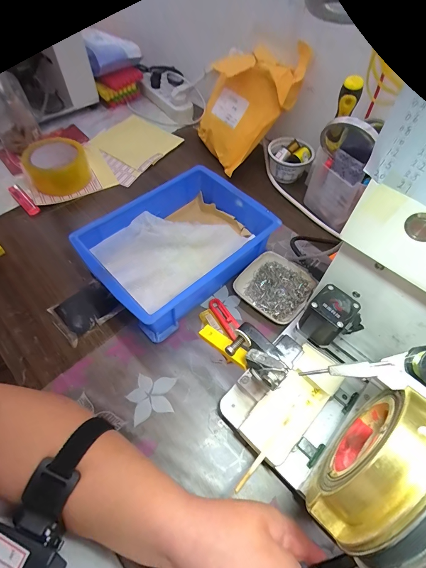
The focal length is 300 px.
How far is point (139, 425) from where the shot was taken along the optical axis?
34.5cm

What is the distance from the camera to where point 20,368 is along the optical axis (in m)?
0.379

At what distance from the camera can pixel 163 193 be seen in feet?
1.525

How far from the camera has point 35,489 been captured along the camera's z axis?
24.3 cm

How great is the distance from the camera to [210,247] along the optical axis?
0.469m

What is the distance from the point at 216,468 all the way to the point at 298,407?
0.111 metres

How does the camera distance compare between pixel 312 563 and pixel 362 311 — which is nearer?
pixel 312 563

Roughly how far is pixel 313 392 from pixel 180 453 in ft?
0.540

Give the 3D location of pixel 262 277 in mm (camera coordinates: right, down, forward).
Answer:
(74, -10, 447)

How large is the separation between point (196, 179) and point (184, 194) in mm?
30

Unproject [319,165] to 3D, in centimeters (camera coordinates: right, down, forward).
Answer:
(17.3, -19.2, 48.2)

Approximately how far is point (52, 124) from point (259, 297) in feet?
2.146

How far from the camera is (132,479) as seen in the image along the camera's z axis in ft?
0.817

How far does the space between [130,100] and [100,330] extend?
587 millimetres

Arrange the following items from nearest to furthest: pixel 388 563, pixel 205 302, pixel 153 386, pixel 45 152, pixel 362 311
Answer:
pixel 388 563 < pixel 362 311 < pixel 153 386 < pixel 205 302 < pixel 45 152

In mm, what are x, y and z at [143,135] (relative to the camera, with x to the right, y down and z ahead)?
(-163, -349, 703)

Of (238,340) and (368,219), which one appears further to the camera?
(238,340)

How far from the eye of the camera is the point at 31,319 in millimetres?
407

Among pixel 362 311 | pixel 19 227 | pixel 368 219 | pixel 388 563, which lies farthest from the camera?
pixel 19 227

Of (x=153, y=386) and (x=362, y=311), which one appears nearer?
(x=362, y=311)

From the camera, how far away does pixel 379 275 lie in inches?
11.28

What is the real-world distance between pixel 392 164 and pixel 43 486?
35.1 cm

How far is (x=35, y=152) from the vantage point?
0.569 meters
